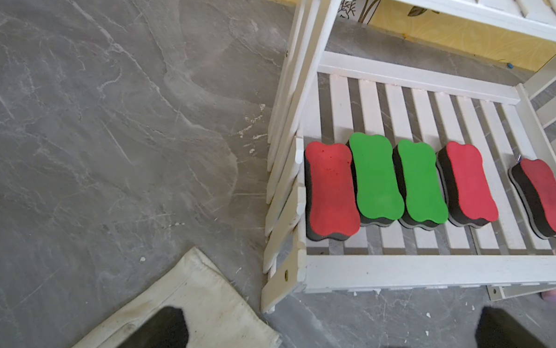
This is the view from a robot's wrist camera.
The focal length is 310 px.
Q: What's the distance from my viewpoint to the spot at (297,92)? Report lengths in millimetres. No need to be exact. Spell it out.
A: two hundred twenty-six millimetres
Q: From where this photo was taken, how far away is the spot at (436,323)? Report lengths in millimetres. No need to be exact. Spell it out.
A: three hundred forty-eight millimetres
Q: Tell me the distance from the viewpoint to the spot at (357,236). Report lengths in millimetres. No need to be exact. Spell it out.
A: two hundred thirty-five millimetres
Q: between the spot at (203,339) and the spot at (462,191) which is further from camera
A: the spot at (203,339)
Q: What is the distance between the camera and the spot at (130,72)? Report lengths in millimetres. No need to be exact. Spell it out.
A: four hundred twenty-five millimetres
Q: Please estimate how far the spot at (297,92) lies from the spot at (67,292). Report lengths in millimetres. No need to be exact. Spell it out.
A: two hundred sixty-seven millimetres
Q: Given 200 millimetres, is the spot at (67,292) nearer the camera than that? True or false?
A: false
